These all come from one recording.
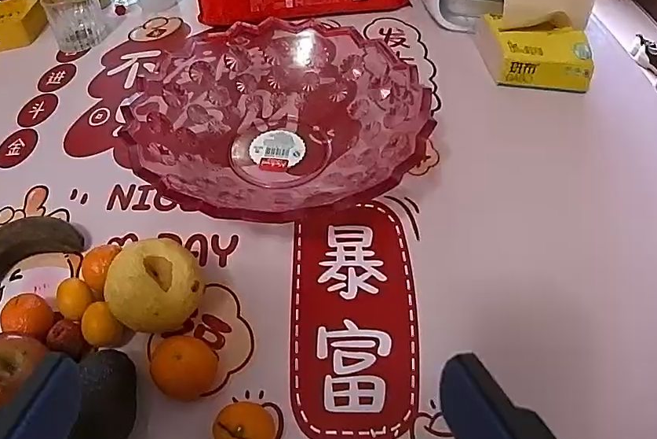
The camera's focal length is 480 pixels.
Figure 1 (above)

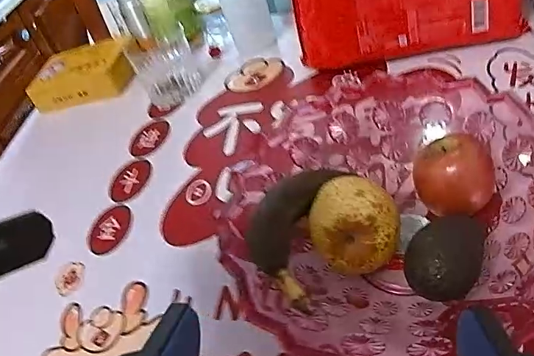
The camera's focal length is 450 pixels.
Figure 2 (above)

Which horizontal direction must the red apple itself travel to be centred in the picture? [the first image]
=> right
